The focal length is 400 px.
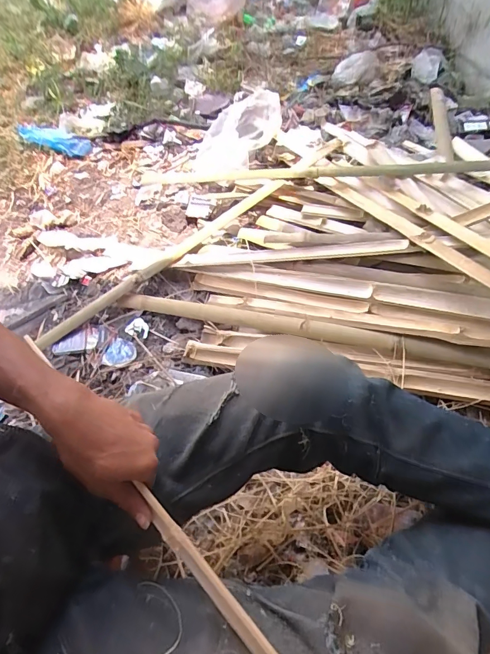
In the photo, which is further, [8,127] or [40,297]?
[8,127]

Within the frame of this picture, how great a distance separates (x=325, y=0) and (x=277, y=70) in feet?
1.75

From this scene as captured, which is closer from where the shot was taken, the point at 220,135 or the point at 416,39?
the point at 220,135

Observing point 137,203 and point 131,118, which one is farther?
point 131,118

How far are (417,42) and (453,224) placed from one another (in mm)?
1059

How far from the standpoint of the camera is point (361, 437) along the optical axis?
1.589 ft

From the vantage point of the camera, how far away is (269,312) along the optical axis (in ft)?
2.75

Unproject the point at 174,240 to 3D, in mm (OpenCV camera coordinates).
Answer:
(-177, -218, 1021)

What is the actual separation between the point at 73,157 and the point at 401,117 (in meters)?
1.05

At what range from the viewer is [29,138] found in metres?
1.23

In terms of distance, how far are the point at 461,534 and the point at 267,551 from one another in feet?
0.89

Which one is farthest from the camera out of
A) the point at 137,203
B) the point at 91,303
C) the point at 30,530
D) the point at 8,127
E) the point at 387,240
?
the point at 8,127

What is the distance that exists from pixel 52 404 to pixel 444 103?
149.1 centimetres

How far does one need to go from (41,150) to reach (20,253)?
0.41 meters

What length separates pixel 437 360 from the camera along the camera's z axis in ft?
2.40

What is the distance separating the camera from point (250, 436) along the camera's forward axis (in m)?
0.48

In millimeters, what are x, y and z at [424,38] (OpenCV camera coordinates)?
(663, -1060, 1487)

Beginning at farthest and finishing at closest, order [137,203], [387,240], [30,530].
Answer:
[137,203] → [387,240] → [30,530]

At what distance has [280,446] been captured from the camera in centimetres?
48.2

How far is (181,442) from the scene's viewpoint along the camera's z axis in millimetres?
471

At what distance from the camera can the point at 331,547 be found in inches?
23.56

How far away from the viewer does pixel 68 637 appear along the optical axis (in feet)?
1.13

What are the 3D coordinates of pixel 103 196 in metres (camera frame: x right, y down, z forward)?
(-0.399, -0.368, 1.138)
